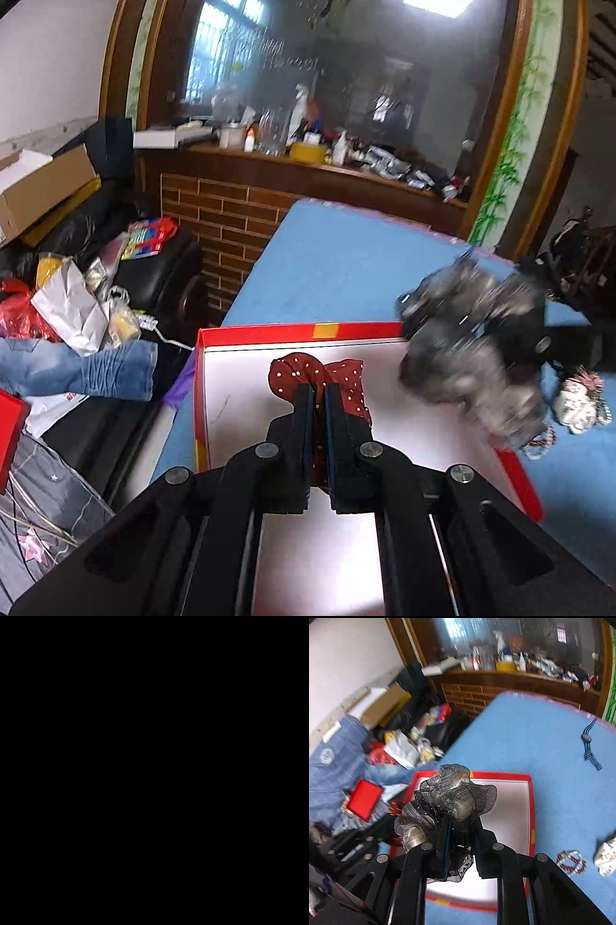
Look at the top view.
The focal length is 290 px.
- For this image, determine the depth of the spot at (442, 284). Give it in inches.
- 5.7 inches.
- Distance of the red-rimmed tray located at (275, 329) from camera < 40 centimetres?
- Yes.
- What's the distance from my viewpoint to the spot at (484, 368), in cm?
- 10.4 centimetres.
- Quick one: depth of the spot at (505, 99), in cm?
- 56.7 centimetres.
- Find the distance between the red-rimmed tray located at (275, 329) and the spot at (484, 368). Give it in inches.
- 7.9 inches.
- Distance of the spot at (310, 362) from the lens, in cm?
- 14.2 centimetres.
